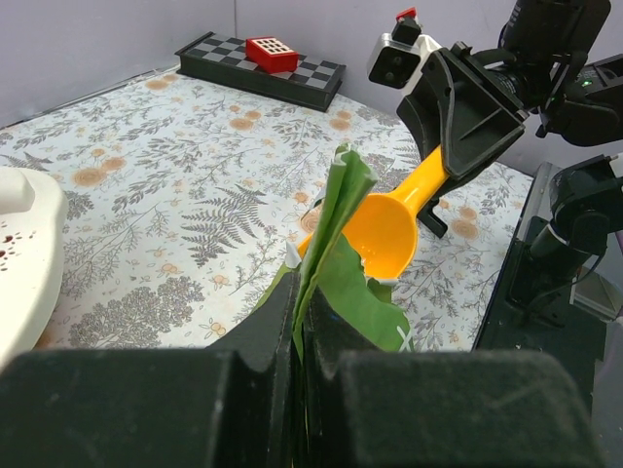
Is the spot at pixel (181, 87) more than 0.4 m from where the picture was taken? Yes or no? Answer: Yes.
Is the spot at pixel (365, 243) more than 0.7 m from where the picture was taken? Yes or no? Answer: No.
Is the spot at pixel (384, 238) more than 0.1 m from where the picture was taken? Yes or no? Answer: Yes.
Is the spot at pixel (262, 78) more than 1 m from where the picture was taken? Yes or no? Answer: No.
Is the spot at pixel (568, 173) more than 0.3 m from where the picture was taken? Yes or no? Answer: Yes.
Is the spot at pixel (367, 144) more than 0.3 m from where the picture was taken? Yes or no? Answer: Yes.
